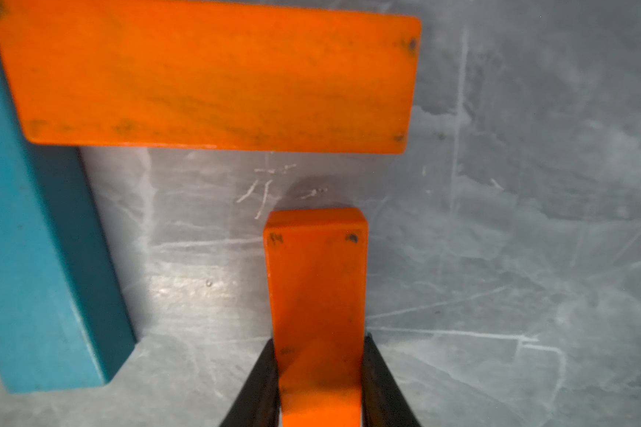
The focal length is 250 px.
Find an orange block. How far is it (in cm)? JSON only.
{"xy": [315, 240], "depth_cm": 6.9}
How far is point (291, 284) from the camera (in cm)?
7.2
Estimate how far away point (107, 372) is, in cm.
7.8
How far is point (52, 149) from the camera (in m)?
0.06
